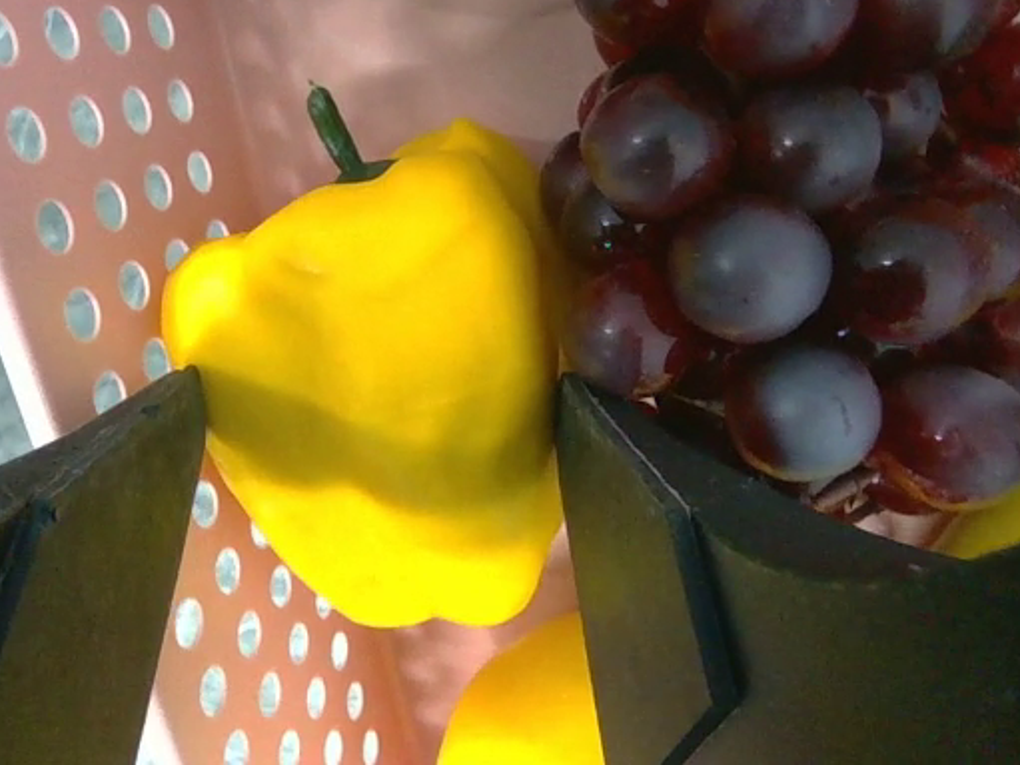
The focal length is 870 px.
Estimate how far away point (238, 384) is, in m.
0.144
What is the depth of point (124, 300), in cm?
15.0
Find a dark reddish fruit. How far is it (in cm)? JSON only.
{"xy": [1019, 90], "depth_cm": 13.7}
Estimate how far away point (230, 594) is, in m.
0.168
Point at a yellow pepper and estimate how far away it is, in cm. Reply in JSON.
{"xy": [354, 316], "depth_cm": 13.6}
